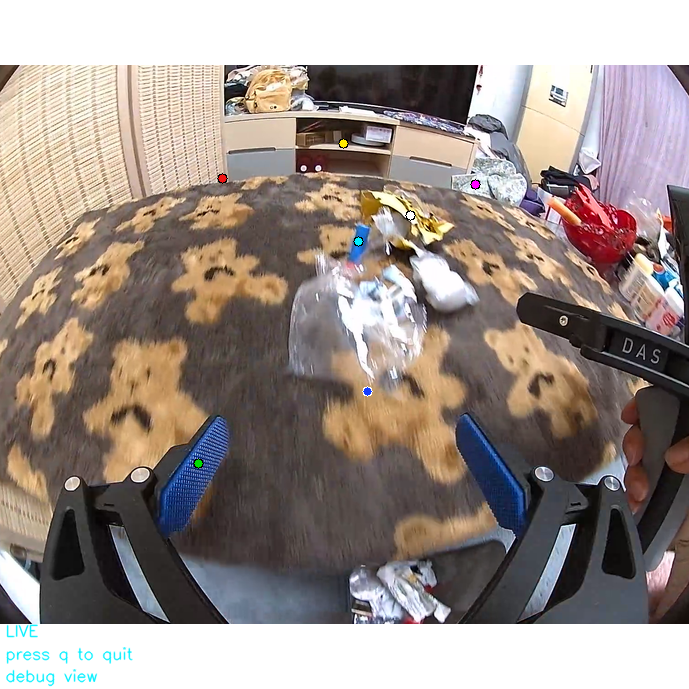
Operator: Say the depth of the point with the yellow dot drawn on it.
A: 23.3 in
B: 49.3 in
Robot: B
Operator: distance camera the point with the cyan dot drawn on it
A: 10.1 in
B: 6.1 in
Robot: A
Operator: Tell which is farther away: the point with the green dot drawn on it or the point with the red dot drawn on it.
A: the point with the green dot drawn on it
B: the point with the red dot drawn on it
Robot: B
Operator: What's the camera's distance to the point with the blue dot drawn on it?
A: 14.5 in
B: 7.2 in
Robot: B
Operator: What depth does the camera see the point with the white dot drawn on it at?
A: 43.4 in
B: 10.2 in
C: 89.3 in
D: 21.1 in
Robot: B
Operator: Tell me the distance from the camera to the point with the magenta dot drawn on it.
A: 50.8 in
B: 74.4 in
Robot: A
